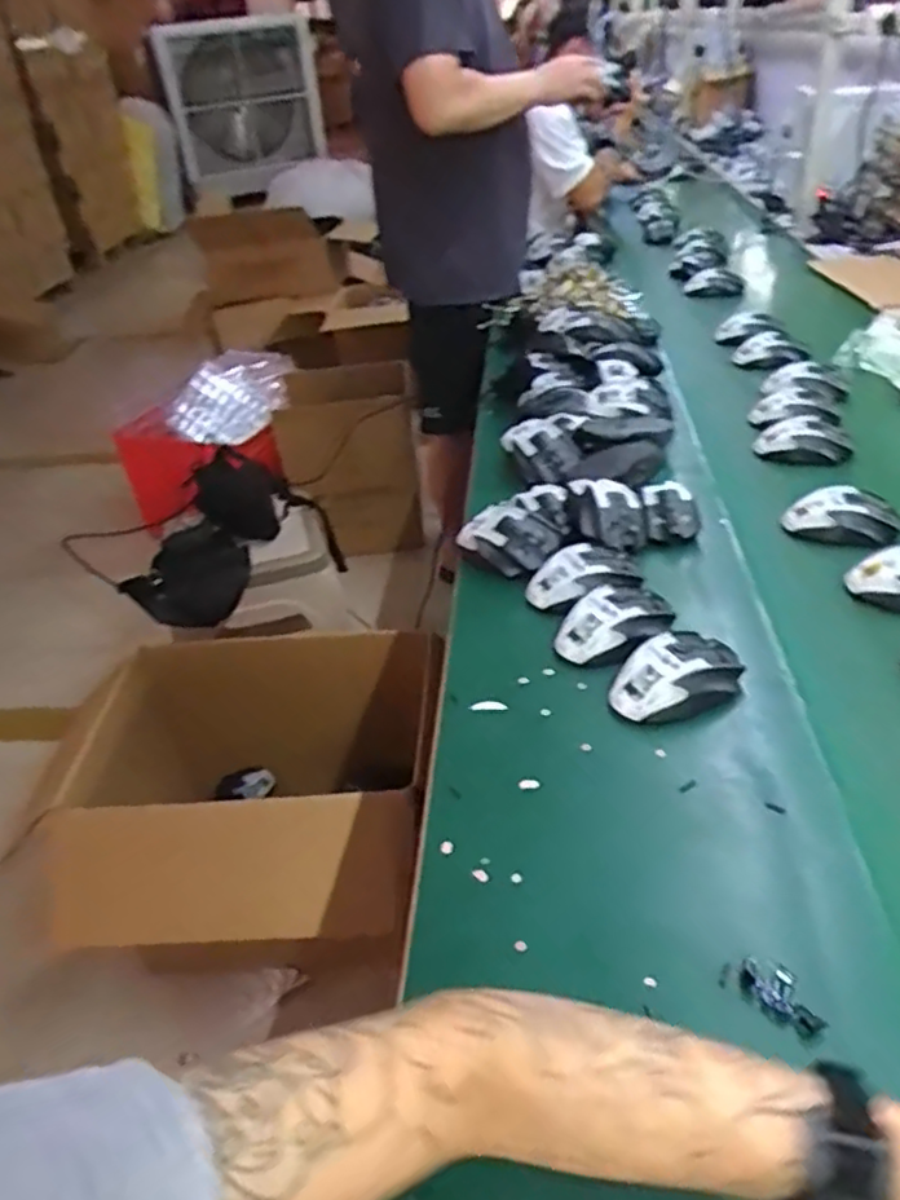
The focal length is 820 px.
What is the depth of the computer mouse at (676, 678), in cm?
69.0
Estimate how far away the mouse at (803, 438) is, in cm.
106.1
